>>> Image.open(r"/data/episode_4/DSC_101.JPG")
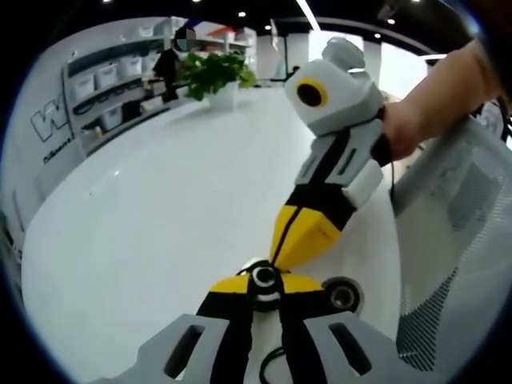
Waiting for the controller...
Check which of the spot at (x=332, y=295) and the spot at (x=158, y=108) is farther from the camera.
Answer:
the spot at (x=158, y=108)
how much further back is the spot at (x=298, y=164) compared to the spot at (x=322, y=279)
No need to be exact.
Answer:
6 inches
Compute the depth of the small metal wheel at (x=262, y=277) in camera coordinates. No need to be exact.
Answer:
5 inches
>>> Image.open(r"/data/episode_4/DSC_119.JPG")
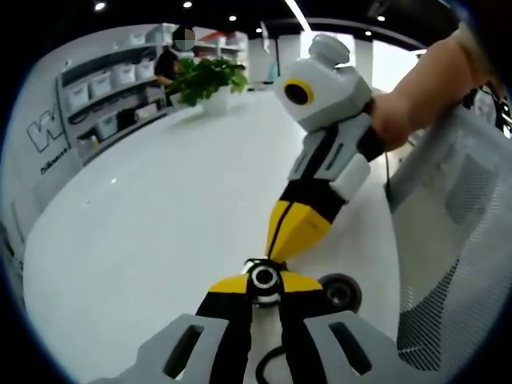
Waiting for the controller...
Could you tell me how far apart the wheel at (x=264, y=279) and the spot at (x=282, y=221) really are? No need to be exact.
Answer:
2 inches
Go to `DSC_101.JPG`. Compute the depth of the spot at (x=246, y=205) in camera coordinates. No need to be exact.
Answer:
8 inches
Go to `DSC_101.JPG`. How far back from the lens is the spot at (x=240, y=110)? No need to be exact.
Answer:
25 inches
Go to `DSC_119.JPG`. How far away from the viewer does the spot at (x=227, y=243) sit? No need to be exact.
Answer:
7 inches
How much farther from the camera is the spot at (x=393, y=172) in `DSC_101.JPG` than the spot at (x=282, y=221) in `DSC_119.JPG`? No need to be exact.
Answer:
3 inches
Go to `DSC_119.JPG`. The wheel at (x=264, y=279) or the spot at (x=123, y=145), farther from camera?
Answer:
the spot at (x=123, y=145)
